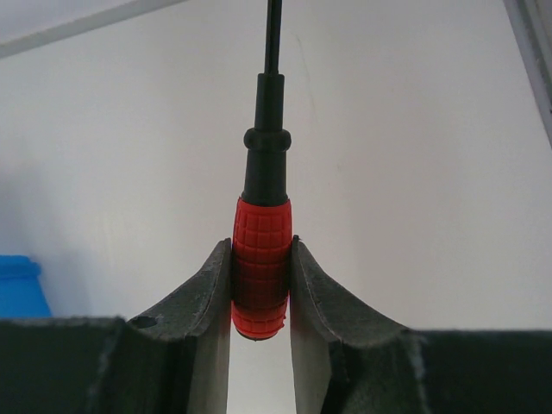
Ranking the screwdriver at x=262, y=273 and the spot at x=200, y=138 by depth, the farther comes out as the spot at x=200, y=138.
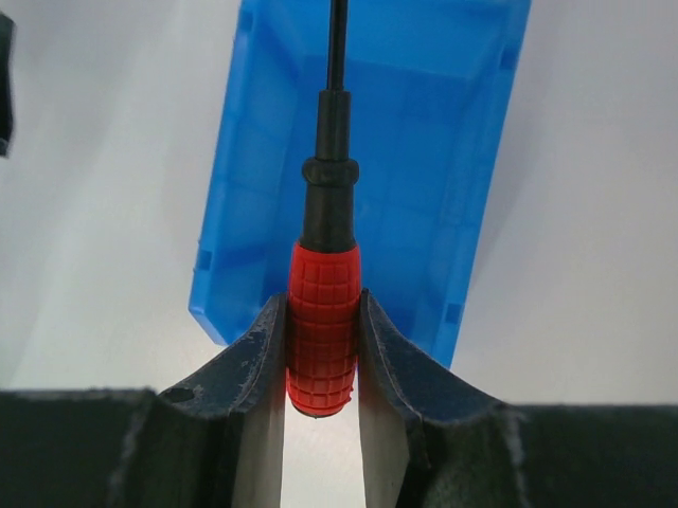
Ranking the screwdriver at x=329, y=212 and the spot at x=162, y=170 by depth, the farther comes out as the spot at x=162, y=170.
